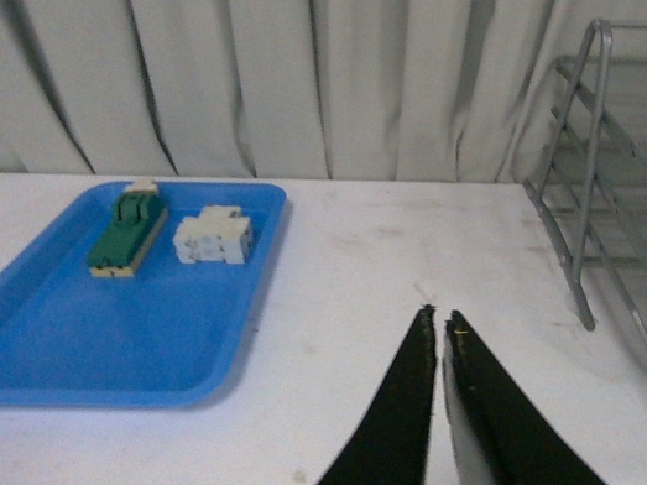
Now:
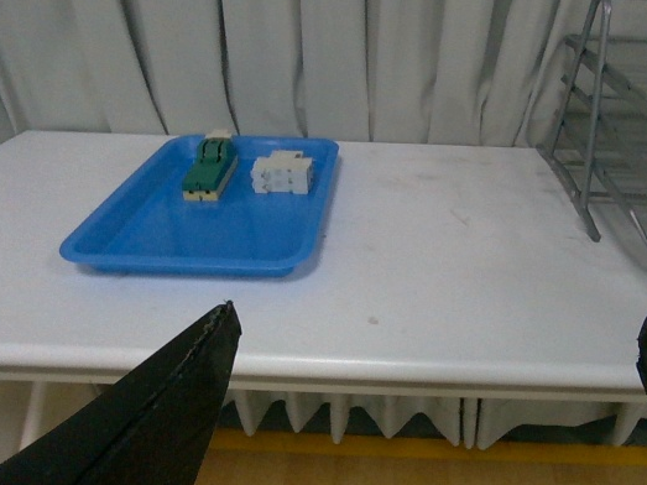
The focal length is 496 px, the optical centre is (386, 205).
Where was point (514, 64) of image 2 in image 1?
[494, 95]
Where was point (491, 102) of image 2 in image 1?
[469, 136]
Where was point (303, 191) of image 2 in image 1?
[238, 260]
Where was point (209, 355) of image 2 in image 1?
on the gripper
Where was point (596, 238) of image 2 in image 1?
[590, 325]
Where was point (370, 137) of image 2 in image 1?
[329, 175]
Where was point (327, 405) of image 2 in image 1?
hidden
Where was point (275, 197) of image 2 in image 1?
[204, 268]
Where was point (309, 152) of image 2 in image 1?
[250, 205]
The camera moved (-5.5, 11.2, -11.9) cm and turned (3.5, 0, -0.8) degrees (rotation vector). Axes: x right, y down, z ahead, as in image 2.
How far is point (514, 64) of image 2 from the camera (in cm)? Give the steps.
In image 1: (494, 95)
Lens distortion: small
Without the rotation = (494, 95) rotated by (-3.5, 0, 0.8) degrees = (494, 128)
Parallax in y = 128 - 64 = 64 px
Pixels from centre = 128 - 205 = -77 px
Depth = (focal length * move down - pixels from centre * move ahead) / parallax = (496 * 11.2 - (-77) * (-11.9)) / 64 = (5555.2 - 916.3) / 64 = 4638.9 / 64 = 72.5 cm
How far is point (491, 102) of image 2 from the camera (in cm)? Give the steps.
In image 1: (469, 136)
Lens distortion: small
Without the rotation = (469, 136) rotated by (-3.5, 0, 0.8) degrees = (469, 168)
Parallax in y = 168 - 102 = 66 px
Pixels from centre = 168 - 205 = -37 px
Depth = (focal length * move down - pixels from centre * move ahead) / parallax = (496 * 11.2 - (-37) * (-11.9)) / 66 = (5555.2 - 440.3) / 66 = 5114.9 / 66 = 77.5 cm
